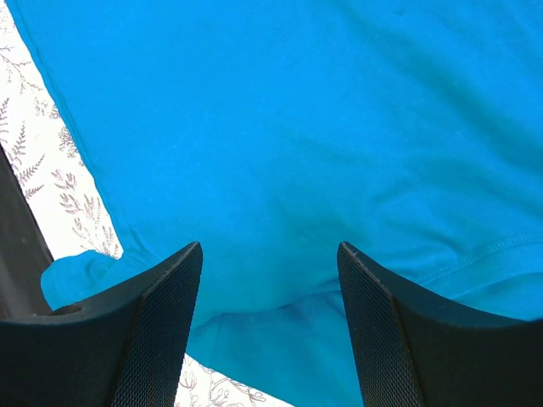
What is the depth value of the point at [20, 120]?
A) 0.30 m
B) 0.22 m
A)
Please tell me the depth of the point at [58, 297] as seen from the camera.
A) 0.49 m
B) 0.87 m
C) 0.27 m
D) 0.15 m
C)
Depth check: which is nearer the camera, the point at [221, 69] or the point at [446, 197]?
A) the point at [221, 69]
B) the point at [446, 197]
B)
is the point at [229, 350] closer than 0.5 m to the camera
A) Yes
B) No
A)
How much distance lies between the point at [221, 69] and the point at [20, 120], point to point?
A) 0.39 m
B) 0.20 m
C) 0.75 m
B)
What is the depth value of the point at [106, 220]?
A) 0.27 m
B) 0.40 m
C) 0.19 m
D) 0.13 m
A)
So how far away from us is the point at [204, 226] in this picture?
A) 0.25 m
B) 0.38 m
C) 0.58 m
A)
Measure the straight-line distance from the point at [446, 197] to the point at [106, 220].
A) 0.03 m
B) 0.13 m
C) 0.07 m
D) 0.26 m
D)
